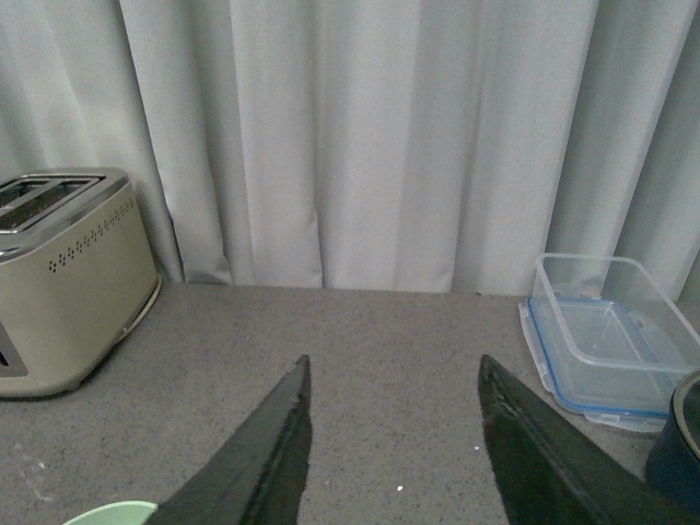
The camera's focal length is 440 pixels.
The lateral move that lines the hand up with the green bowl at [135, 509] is 14.5 centimetres to the left.
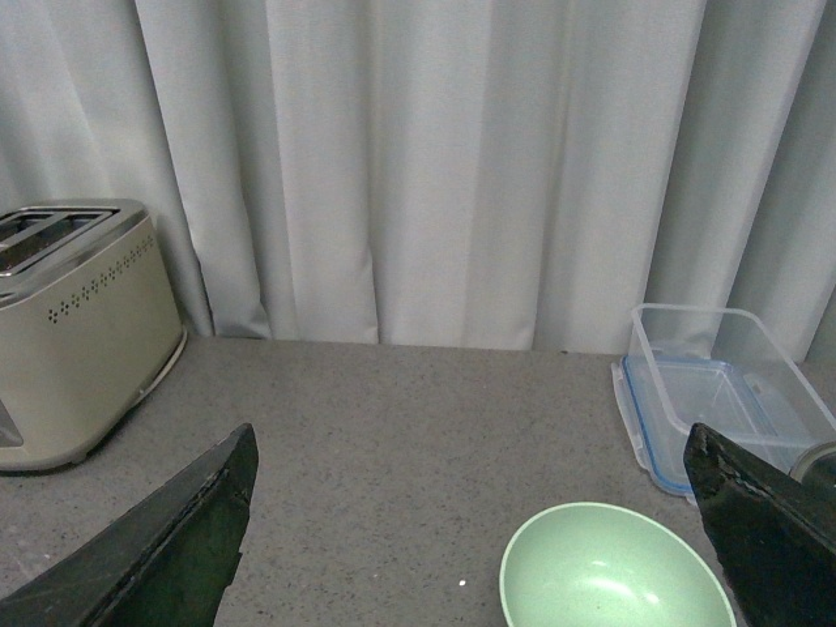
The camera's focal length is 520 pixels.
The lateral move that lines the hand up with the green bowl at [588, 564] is 11.3 centimetres to the right.
